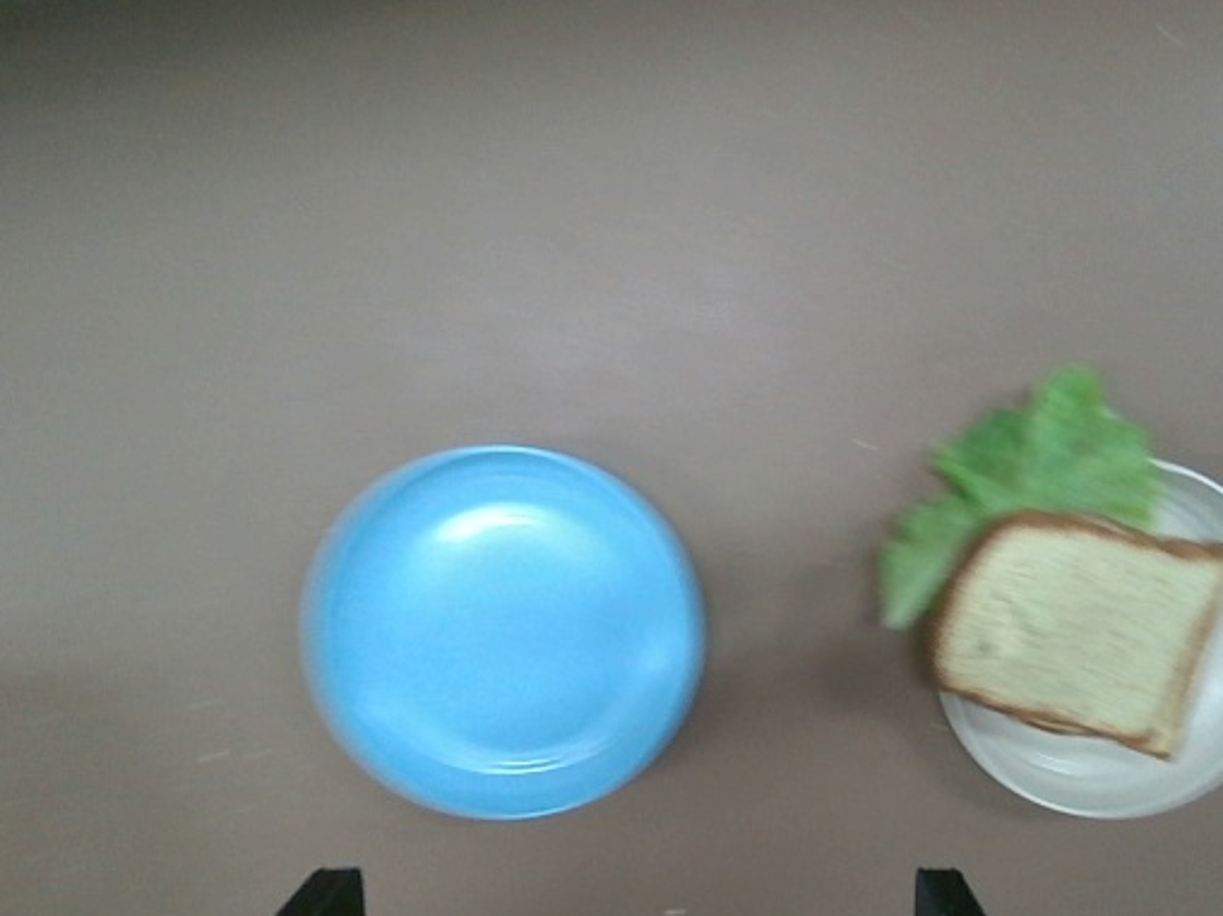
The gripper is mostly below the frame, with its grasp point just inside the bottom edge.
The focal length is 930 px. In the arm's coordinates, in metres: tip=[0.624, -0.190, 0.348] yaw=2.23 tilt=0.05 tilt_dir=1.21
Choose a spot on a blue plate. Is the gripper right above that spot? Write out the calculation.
Blue plate: pixel (503, 631)
Where the gripper would land: (666, 571)
Gap right in the picture ≈ -0.088 m
Gap up in the picture ≈ -0.032 m
Picture right, in the arm's axes = (cos(yaw), sin(yaw)) = (cos(2.23), sin(2.23)) = (-0.612, 0.790)
Picture up, in the arm's axes = (-sin(yaw), cos(yaw)) = (-0.790, -0.612)
Move = gap right × picture right + gap up × picture up = -0.088 × (-0.612, 0.790) + (-0.032) × (-0.790, -0.612) = (0.079, -0.050) m
Target = tip + move = (0.624, -0.190) + (0.079, -0.050) = (0.703, -0.240) m
Length of the move = √(0.079² + (-0.050)²) = 0.093 m
Lined up (within 0.02 m)? 0.093 ≥ 0.02, so no
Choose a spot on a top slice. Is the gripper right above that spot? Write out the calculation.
Top slice: pixel (1087, 626)
Where the gripper would land: (666, 571)
Gap right in the picture ≈ 0.216 m
Gap up in the picture ≈ -0.031 m
Picture right, in the arm's axes = (cos(yaw), sin(yaw)) = (cos(2.23), sin(2.23)) = (-0.612, 0.790)
Picture up, in the arm's axes = (-sin(yaw), cos(yaw)) = (-0.790, -0.612)
Move = gap right × picture right + gap up × picture up = 0.216 × (-0.612, 0.790) + (-0.031) × (-0.790, -0.612) = (-0.108, 0.190) m
Target = tip + move = (0.624, -0.190) + (-0.108, 0.190) = (0.516, 0.000) m
Length of the move = √((-0.108)² + 0.190²) = 0.219 m
Lined up (within 0.02 m)? 0.219 ≥ 0.02, so no
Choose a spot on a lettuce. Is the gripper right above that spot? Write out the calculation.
Lettuce: pixel (1019, 477)
Where the gripper would land: (666, 571)
Gap right in the picture ≈ 0.187 m
Gap up in the picture ≈ 0.045 m
Picture right, in the arm's axes = (cos(yaw), sin(yaw)) = (cos(2.23), sin(2.23)) = (-0.612, 0.790)
Picture up, in the arm's axes = (-sin(yaw), cos(yaw)) = (-0.790, -0.612)
Move = gap right × picture right + gap up × picture up = 0.187 × (-0.612, 0.790) + 0.045 × (-0.790, -0.612) = (-0.150, 0.120) m
Target = tip + move = (0.624, -0.190) + (-0.150, 0.120) = (0.474, -0.070) m
Length of the move = √((-0.150)² + 0.120²) = 0.192 m
Lined up (within 0.02 m)? 0.192 ≥ 0.02, so no
